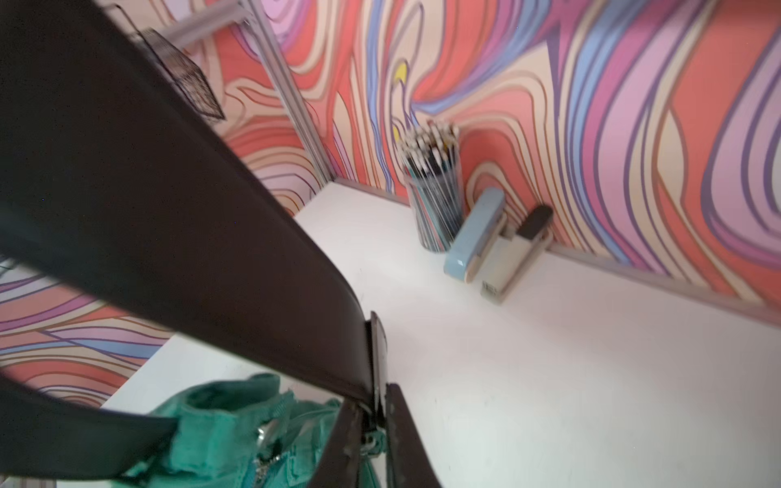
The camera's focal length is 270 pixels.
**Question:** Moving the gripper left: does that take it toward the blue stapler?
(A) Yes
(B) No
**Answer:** B

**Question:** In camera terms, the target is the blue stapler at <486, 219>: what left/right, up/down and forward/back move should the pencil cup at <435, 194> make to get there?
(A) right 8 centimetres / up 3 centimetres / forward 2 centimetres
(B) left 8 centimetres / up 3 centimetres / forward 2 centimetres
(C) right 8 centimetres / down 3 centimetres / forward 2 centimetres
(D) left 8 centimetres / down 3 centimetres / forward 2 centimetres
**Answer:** C

